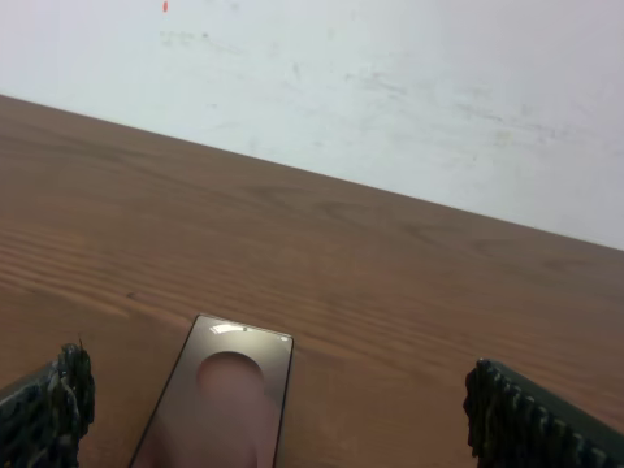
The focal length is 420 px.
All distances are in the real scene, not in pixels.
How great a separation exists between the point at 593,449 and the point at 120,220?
40.9 centimetres

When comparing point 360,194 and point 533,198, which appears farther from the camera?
point 533,198

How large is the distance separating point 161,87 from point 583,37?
0.531m

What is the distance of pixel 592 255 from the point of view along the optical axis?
2.087 ft

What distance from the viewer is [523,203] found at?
642mm

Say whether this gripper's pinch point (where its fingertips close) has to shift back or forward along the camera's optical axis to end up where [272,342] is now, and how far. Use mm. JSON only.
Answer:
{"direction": "forward", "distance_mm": 215}

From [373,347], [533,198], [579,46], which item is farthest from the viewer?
[533,198]

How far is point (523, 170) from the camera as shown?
0.615 meters

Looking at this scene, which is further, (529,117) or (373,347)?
(529,117)

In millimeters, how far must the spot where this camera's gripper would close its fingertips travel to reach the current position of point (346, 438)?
206

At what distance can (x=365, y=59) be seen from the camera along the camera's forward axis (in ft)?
1.756

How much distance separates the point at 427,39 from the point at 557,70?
17.3 cm

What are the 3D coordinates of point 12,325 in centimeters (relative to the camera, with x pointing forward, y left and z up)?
(27.3, 20.3, -6.2)

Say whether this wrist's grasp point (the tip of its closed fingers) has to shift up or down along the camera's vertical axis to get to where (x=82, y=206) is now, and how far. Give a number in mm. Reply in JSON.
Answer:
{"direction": "up", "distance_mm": 61}

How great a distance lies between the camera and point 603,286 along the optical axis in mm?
559

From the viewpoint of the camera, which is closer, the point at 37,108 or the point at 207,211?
the point at 207,211

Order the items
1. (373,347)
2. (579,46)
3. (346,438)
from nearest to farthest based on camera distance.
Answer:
(346,438) → (373,347) → (579,46)

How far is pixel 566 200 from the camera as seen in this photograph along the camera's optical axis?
64.1 centimetres

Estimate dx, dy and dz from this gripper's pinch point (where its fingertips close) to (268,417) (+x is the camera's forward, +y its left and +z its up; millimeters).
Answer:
(168, 21, -81)

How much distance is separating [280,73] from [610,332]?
0.484 metres

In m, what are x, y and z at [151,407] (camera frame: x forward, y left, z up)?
(0.253, 0.099, -0.107)

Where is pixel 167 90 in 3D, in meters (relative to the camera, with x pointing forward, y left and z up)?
(0.552, 0.194, 0.192)

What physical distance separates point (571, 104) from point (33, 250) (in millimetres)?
642

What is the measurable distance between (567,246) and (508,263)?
164 millimetres

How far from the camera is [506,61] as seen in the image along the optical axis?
1.769ft

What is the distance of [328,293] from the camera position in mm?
394

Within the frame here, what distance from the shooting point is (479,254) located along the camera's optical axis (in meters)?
0.542
